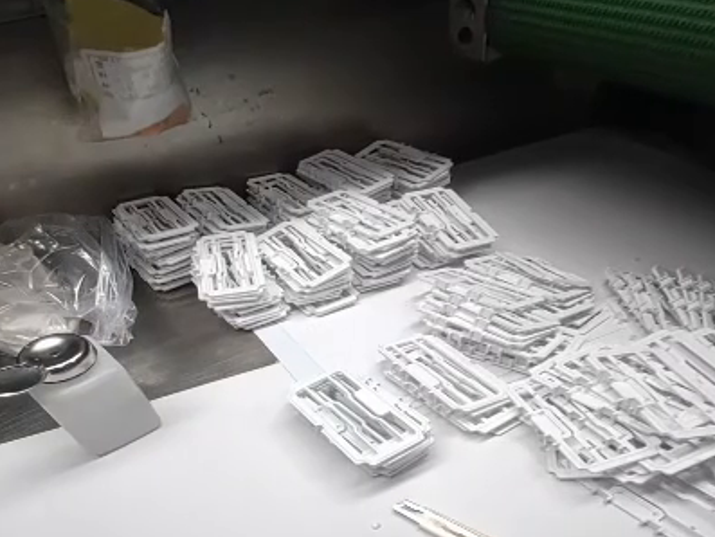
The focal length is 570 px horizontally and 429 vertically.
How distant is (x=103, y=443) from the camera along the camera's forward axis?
0.312 meters

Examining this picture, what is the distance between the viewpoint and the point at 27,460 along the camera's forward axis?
309 mm

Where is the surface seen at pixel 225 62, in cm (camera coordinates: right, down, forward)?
(-10.4, -19.6, 48.3)

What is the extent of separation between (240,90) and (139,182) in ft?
0.410

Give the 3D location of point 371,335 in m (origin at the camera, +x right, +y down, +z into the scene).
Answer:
(0.010, 0.068, 0.425)

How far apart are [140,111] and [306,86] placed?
0.570ft

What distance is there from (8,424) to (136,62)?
1.033 ft

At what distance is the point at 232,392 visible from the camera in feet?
1.220

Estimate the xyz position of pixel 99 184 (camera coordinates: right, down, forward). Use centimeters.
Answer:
(-21.4, -8.8, 48.0)

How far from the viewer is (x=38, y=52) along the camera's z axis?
1.303ft

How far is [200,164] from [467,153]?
0.306 meters

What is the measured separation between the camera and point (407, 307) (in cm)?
45.4

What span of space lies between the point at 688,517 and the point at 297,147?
1.615 ft

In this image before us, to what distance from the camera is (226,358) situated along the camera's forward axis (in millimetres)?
407

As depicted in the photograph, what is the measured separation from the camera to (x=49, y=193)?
1.506 feet

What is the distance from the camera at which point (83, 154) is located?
1.486ft

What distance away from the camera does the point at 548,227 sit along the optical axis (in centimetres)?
67.7
